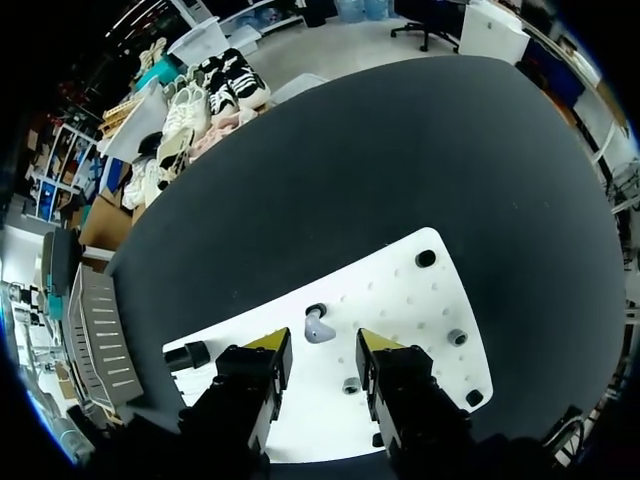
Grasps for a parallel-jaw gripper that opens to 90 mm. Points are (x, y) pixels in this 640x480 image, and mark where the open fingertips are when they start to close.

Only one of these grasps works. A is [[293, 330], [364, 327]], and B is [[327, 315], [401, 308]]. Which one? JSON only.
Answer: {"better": "A", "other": "finger_hits_object"}

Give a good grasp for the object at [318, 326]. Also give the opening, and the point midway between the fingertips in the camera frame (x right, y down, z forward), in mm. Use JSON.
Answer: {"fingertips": [[322, 294], [327, 349]], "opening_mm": 37, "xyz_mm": [0, 47, 133]}

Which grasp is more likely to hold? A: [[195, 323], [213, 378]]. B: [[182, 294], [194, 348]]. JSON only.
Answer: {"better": "A", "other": "misses"}

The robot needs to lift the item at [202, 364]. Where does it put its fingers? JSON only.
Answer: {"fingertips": [[190, 320], [227, 379]]}

